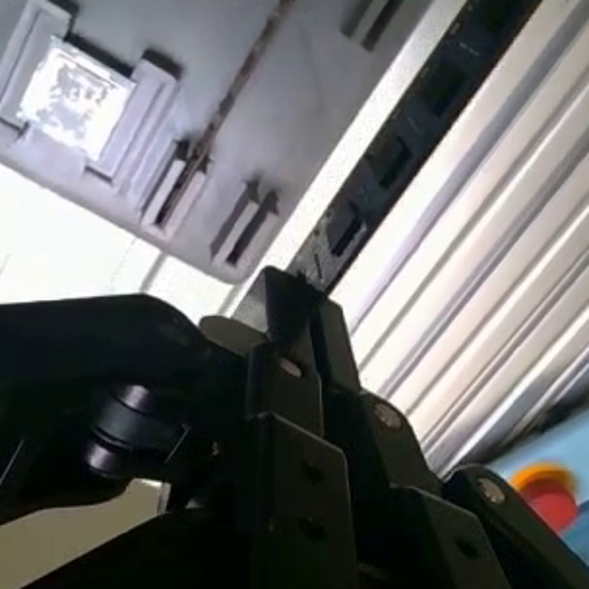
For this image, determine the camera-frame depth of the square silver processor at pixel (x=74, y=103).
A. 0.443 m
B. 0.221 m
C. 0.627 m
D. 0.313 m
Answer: D
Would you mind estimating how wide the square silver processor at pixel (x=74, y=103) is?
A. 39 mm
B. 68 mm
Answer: A
